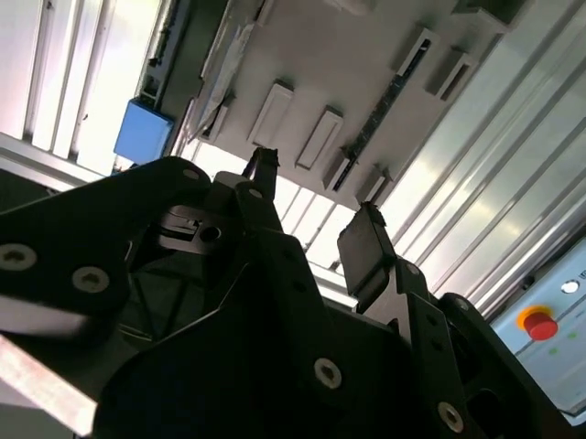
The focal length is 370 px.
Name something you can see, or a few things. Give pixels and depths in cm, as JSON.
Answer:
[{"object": "red button", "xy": [538, 325], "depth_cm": 37.2}, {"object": "tray", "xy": [366, 73], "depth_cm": 29.3}]

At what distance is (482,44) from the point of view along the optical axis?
286 millimetres

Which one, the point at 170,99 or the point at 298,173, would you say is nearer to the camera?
the point at 170,99

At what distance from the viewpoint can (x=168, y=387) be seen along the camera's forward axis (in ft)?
0.191

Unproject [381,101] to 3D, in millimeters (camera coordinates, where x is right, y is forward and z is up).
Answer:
(75, 301, 96)

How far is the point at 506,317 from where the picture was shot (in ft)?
1.303

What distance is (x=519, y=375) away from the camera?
0.307 ft

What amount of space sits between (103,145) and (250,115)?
0.460 ft

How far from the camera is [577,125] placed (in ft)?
1.065

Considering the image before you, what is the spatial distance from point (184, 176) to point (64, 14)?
10.69 inches

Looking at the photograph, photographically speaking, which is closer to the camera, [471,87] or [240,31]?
[240,31]

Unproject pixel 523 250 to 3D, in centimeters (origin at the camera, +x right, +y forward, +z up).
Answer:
(25.0, 38.9, -3.5)

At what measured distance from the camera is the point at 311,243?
385 millimetres

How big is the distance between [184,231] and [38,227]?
0.039 m

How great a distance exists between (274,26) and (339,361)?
27.1 centimetres

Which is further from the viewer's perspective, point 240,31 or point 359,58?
point 359,58

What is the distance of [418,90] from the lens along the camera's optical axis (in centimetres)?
30.0

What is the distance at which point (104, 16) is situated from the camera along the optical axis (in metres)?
0.279
